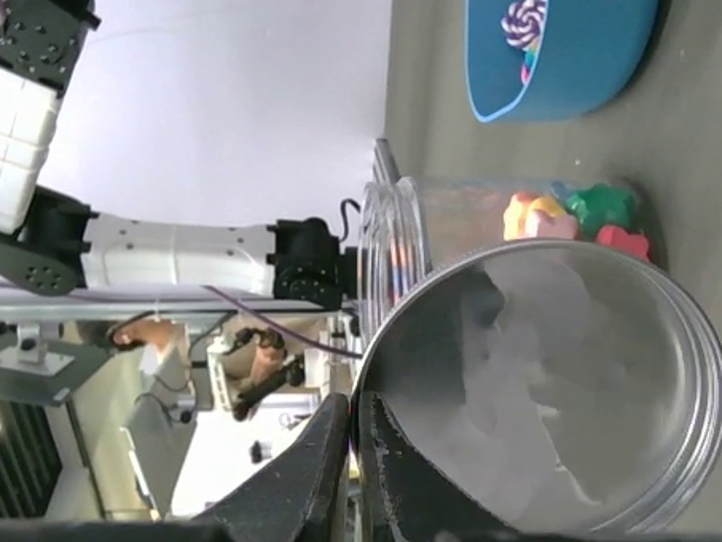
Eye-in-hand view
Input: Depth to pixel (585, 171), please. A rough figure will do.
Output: 11 in.
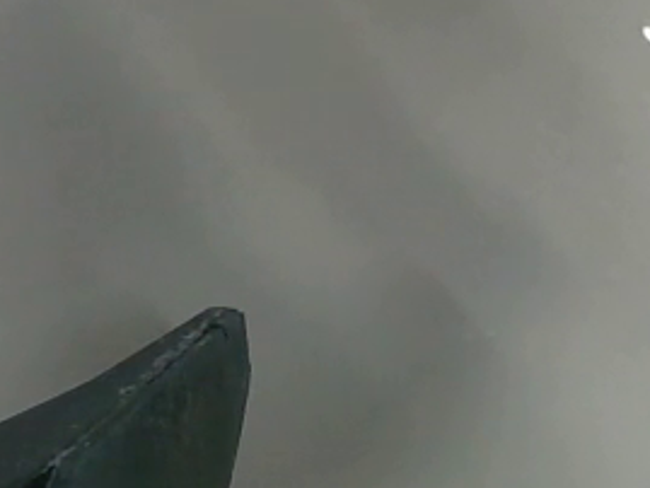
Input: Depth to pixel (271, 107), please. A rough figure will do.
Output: 7 in.
